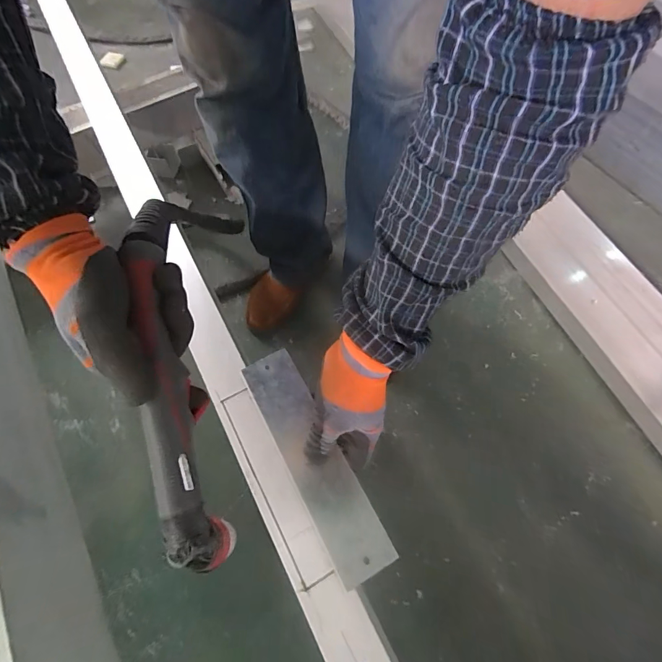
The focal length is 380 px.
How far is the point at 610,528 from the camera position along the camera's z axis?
0.646 m

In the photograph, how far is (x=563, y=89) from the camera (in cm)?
20.5

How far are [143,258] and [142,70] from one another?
4.567 feet

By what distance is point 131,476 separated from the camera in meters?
0.692

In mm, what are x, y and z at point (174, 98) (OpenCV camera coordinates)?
(-369, -551, 891)

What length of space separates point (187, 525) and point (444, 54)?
351 millimetres

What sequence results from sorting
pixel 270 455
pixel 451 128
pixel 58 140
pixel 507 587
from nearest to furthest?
pixel 451 128 → pixel 58 140 → pixel 270 455 → pixel 507 587

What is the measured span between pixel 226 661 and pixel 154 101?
3.640 ft

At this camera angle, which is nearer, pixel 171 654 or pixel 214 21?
pixel 214 21

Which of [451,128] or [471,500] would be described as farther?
[471,500]

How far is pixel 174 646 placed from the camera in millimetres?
588

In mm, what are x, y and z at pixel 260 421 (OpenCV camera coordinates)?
(-78, 99, 416)

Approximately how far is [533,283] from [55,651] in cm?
97.3

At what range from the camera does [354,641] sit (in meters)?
0.338

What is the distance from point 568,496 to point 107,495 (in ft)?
2.685

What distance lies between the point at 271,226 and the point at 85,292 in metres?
0.485

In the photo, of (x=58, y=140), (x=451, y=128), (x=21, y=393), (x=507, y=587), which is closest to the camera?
(x=451, y=128)

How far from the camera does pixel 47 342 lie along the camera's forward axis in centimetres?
77.4

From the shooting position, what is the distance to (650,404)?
2.370 feet

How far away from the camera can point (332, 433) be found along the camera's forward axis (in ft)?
1.211

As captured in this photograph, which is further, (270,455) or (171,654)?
(171,654)

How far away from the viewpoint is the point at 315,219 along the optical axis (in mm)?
716

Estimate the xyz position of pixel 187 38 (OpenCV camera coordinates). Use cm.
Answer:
(-16.4, -33.4, 43.0)
